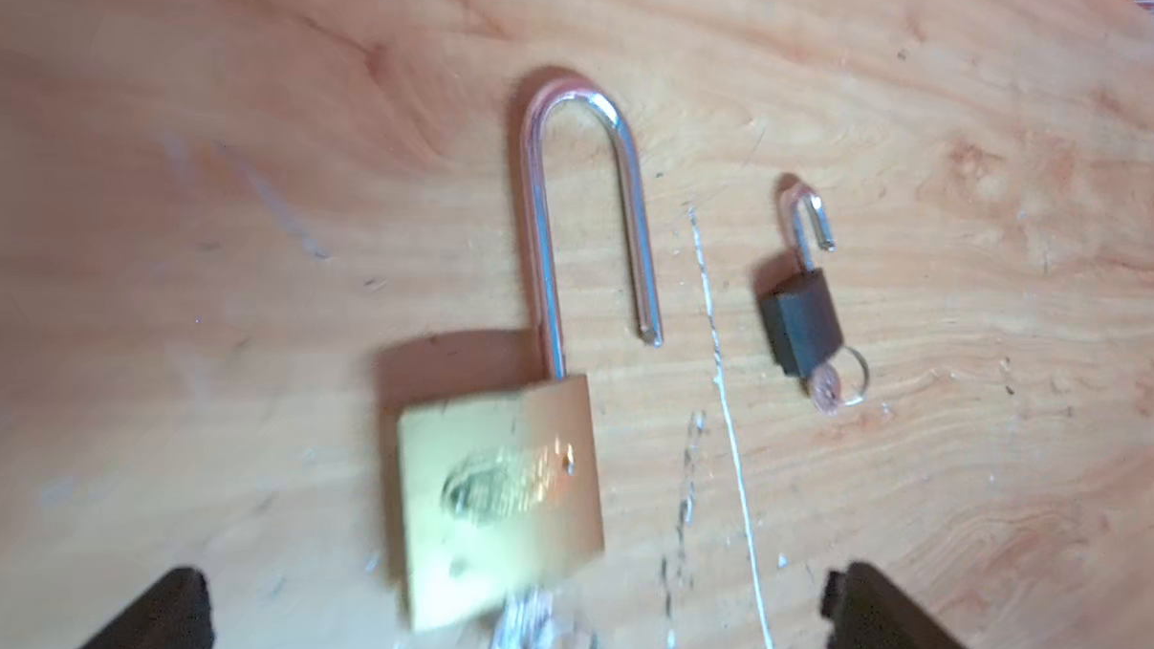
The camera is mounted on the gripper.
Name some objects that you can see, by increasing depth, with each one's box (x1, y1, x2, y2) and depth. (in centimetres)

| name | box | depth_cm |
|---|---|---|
| brass padlock | [398, 75, 662, 630] | 15.8 |
| small black padlock | [759, 181, 869, 414] | 23.0 |

